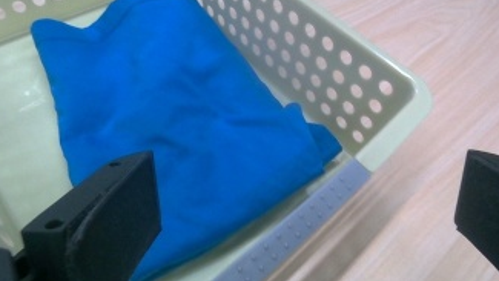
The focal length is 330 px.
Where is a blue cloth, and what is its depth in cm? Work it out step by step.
Pixel: (171, 103)
Opposite edges: (68, 165), (249, 65)
Apparent size = sqrt((249 - 68)^2 + (165 - 65)^2) = 207 px
Physical size: about 14.3 cm
Distance from the camera = focal length * physical size / apparent size = 330 * 14.3 / 207 = 22.8 cm
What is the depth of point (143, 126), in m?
0.213
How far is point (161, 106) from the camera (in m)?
0.216
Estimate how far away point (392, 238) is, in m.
0.213
